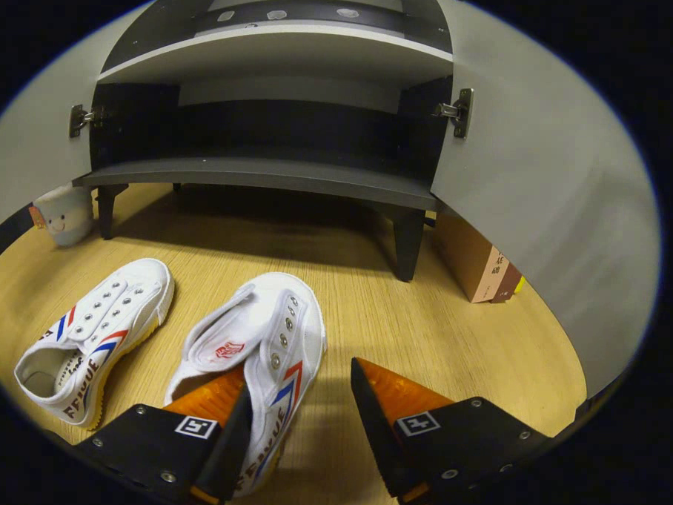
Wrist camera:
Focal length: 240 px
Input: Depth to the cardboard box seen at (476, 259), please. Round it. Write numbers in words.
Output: twenty-eight centimetres
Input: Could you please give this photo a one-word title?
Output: Footwear
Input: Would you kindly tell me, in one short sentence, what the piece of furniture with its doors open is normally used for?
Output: It is normally used for storing things on its shelves.
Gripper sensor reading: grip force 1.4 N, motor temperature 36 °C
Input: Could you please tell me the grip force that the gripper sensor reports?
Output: 1.4 N
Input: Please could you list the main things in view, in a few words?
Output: Open cabinet, two white shoes, cup, box, gripper fingers
